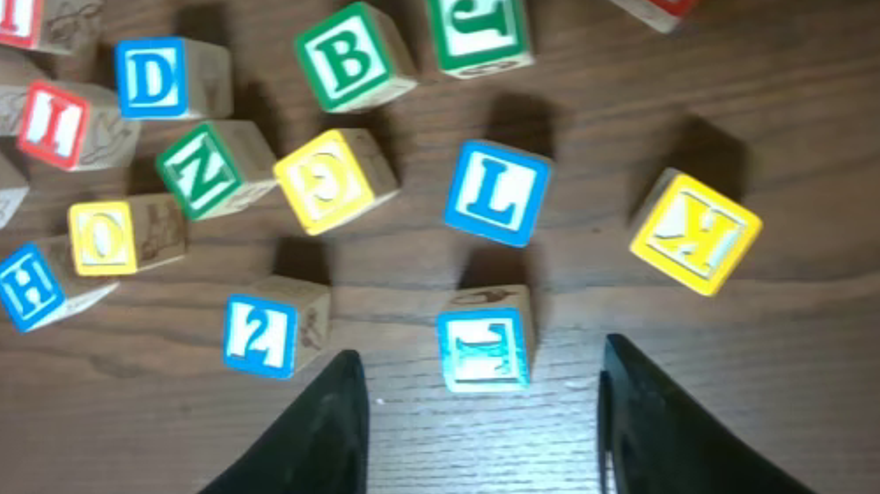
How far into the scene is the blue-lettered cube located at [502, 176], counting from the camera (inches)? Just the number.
8
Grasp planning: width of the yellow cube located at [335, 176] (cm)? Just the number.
4
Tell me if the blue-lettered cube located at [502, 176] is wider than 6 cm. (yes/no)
no
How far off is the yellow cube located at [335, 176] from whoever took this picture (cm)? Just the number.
21
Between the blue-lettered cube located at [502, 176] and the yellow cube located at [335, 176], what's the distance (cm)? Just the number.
6
